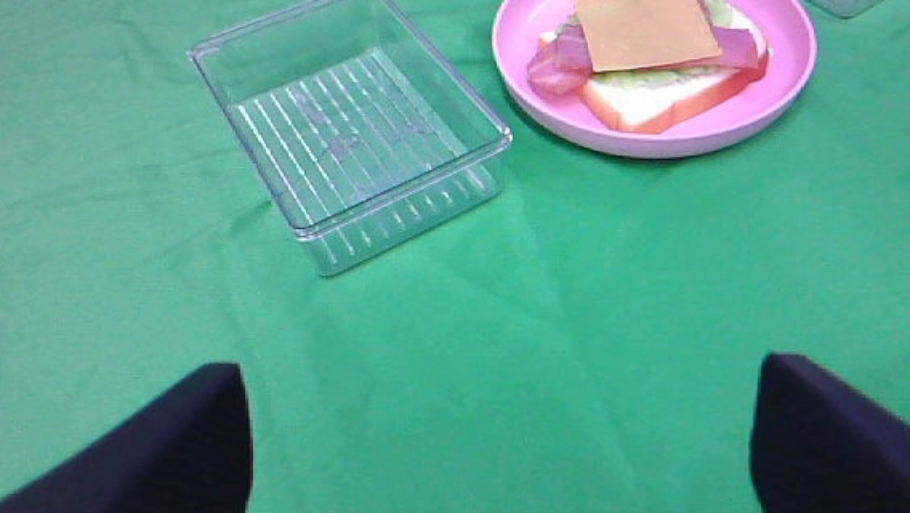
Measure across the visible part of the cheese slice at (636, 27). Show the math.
Actual span ≈ 8.1 cm
Opposite edges: (585, 35), (707, 17)
Span in pixels = √((707 − 585)² + (35 − 17)²) = 123 px
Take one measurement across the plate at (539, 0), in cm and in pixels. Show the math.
Actual span ≈ 20.7 cm
Opposite edges: (492, 49), (816, 49)
Span in pixels = 816 − 492 = 324 px
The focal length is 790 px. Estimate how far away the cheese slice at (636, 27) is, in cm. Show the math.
Depth = focal length × actual span / span in pixels = 790 × 8.1 / 123 = 52.0 cm
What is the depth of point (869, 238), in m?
0.446
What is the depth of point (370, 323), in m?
0.424
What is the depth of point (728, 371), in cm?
39.6
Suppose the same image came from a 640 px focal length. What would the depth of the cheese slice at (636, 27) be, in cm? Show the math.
Depth = focal length × actual span / span in pixels = 640 × 8.1 / 123 = 42.1 cm
